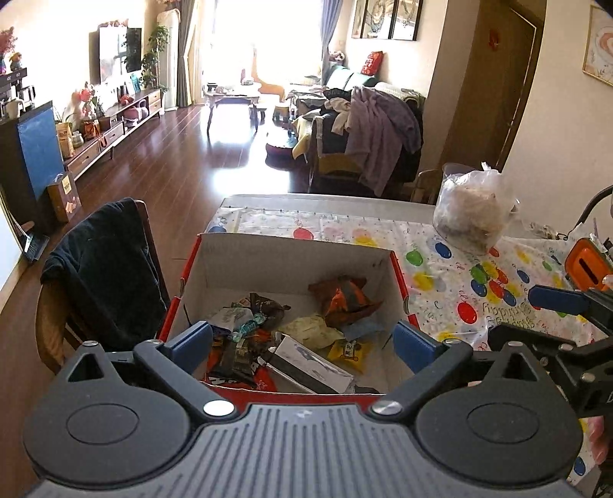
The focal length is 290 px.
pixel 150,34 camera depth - 2.69 meters
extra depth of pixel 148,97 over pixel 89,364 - 2.90 meters
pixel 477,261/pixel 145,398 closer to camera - pixel 145,398
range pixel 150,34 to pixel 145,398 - 4.62 meters
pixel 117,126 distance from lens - 2.30 meters
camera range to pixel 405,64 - 2.05 meters
